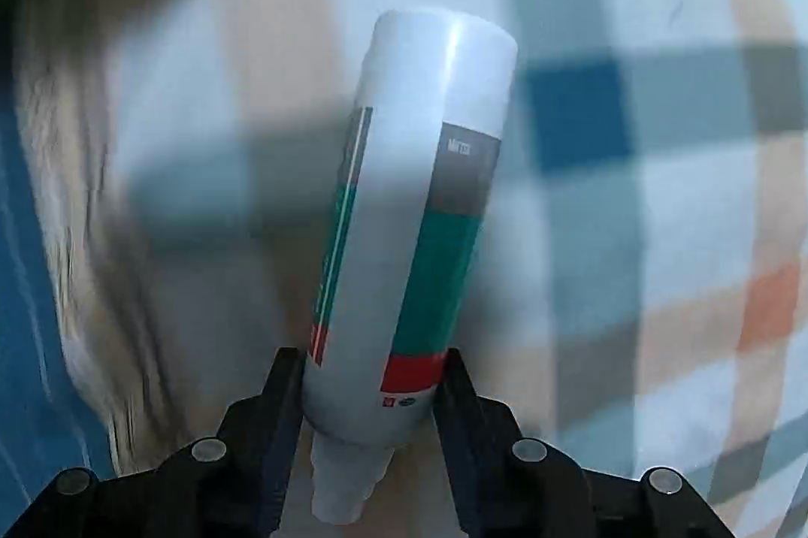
Is the white bottle's width under 7 cm? Write 1 for yes and 0 for no.
1
How far off is the white bottle from whoever took this picture (centimeters)?
8.6
Could you work out the distance between the white bottle near (x=416, y=213) and the checked cloth near (x=672, y=108) (centimeters)?
10.7
So how far away from us is the checked cloth in this picture (centimeters)?
12.5
